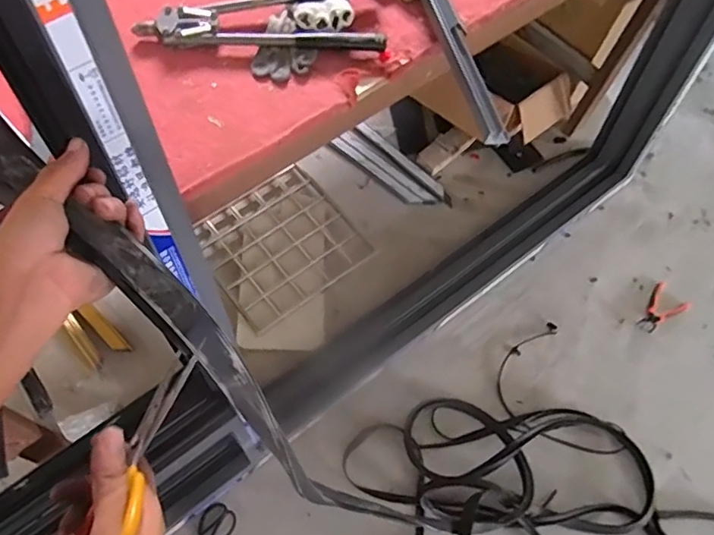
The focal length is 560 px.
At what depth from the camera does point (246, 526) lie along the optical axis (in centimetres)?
128.4

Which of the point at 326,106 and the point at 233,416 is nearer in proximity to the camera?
the point at 326,106

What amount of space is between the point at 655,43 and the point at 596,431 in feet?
3.23

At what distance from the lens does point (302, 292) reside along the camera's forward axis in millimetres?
1586

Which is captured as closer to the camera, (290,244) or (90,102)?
(90,102)

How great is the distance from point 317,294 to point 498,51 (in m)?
0.91

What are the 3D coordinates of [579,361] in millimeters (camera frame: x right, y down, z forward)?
(599, 259, 1587)

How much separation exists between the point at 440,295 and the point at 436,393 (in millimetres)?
264

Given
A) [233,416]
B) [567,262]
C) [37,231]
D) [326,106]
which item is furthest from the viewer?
[567,262]

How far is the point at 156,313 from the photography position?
0.39 m

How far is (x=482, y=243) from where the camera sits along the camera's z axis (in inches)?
65.03

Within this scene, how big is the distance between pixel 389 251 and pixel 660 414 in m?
0.84

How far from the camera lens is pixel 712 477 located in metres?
1.44

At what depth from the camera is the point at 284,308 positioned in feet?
5.13

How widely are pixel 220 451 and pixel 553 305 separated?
1.01 meters

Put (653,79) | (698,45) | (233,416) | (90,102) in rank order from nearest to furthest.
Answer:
(90,102) < (233,416) < (698,45) < (653,79)

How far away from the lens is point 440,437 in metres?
1.42

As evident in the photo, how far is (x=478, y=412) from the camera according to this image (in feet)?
4.87

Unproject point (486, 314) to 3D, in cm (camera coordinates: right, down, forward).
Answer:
(35.7, 13.4, 161.3)

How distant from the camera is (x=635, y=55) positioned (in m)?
1.60

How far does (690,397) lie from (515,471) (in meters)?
0.55

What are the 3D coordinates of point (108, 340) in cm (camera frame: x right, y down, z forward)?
(-66.0, 19.3, 143.5)

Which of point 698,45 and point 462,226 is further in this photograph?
point 462,226
